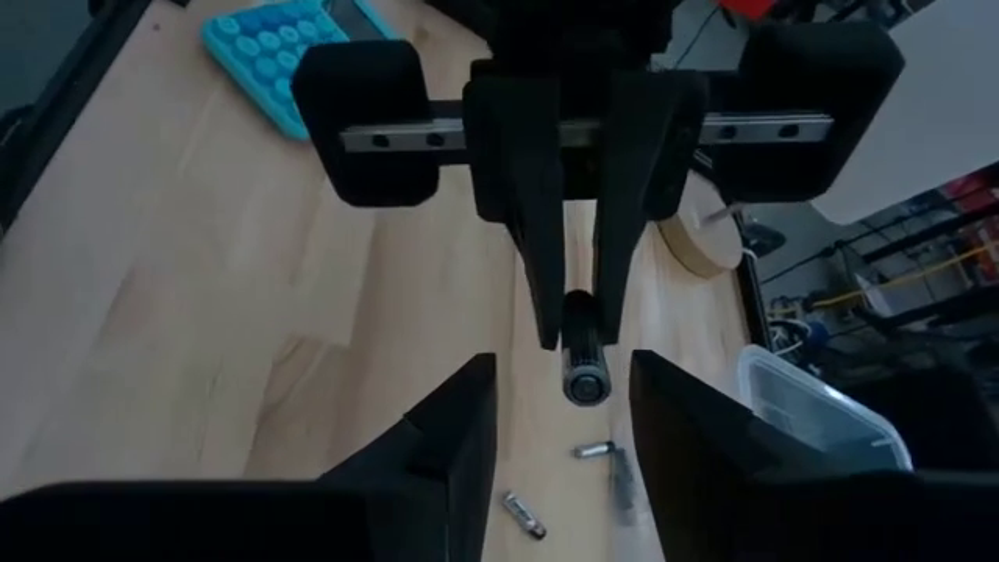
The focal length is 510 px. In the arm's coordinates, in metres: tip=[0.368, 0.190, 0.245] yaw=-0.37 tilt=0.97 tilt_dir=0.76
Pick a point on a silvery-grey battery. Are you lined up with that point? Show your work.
Silvery-grey battery: at (515, 506)
Going straight down, the gripper lands at: (554, 370)
Offset right in the image ≈ 0.157 m, ignoring height (the point only appears left of the landing spot because of the viewpoint)
Offset up in the image ≈ -0.006 m
Image right, in the arm's axes = (cos(yaw), sin(yaw)) = (cos(-0.37), sin(-0.37)) = (0.932, -0.362)
Image up, in the arm's axes = (-sin(yaw), cos(yaw)) = (0.362, 0.932)
Move = offset right × image right + offset up × image up = 0.157 × (0.932, -0.362) + (-0.006) × (0.362, 0.932) = (0.144, -0.062) m
New position = tip + move = (0.368, 0.190) + (0.144, -0.062) = (0.512, 0.128) m
Distance to move = √(0.144² + (-0.062)²) = 0.157 m
Lined up (within 0.02 m)? 0.157 ≥ 0.02, so no
